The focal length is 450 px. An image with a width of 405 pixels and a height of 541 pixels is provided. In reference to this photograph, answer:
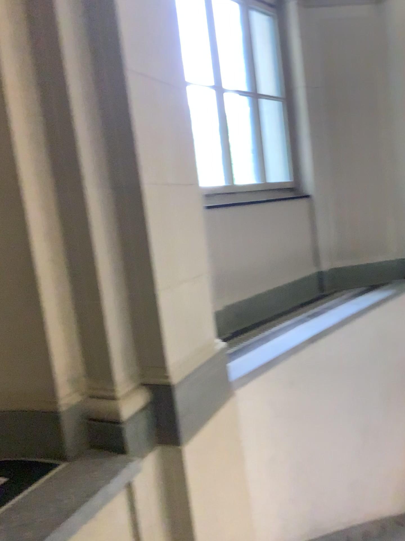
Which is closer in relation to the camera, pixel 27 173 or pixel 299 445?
pixel 27 173

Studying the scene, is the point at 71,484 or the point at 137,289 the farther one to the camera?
the point at 137,289

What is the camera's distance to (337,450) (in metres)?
3.94

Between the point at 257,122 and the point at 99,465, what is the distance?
3.56m

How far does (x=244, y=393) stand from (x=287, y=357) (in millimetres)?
538

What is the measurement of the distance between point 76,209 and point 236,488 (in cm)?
186

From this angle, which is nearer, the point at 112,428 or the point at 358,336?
the point at 112,428

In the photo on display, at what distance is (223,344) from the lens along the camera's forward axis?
2.93m

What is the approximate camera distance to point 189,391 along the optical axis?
7.56 feet

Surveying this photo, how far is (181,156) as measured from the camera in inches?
96.3

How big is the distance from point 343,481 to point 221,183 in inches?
113

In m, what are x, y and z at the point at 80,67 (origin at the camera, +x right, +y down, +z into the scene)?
(-0.56, -0.91, 2.05)

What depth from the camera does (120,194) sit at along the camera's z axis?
7.01ft

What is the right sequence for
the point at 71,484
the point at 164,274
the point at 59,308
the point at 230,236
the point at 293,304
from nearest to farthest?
the point at 71,484 → the point at 59,308 → the point at 164,274 → the point at 230,236 → the point at 293,304

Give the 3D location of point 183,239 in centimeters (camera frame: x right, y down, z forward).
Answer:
(-11, -16, 242)

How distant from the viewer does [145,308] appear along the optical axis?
7.15 ft

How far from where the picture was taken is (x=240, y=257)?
13.4 ft

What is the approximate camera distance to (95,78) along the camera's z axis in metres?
2.09

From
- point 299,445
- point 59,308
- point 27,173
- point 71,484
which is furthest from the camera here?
point 299,445

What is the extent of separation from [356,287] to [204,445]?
123 inches

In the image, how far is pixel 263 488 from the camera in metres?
3.06

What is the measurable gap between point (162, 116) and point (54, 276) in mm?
969

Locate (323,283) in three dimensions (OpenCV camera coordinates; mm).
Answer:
(1297, 155, 4902)
